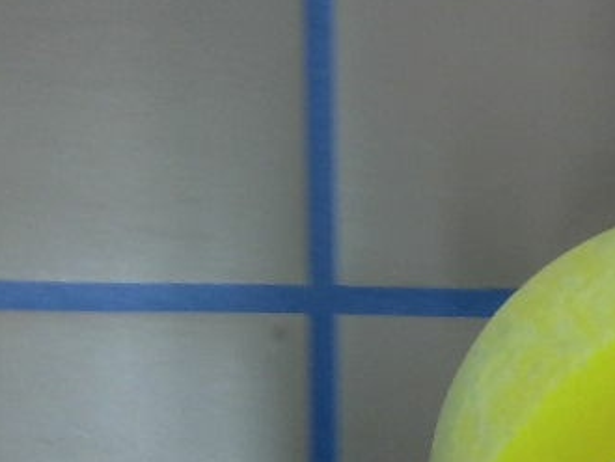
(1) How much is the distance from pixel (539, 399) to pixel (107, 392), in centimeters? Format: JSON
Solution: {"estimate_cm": 22.2}
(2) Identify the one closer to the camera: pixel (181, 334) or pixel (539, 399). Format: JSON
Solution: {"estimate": "pixel (539, 399)"}
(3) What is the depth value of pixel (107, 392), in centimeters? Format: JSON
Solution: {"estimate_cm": 30.6}
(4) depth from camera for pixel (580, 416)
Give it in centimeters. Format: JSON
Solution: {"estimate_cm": 10.7}
